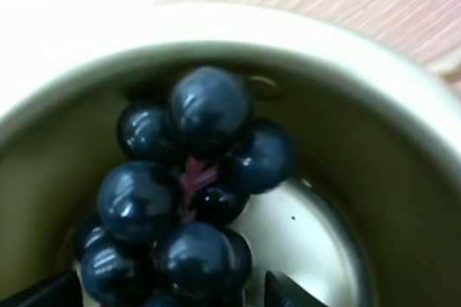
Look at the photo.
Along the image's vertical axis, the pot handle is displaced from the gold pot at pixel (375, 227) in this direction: up.
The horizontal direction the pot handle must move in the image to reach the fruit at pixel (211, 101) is left.
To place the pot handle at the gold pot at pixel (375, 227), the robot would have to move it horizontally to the left in the image.
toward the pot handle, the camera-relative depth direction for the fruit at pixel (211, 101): farther
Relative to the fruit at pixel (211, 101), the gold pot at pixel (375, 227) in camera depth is farther.
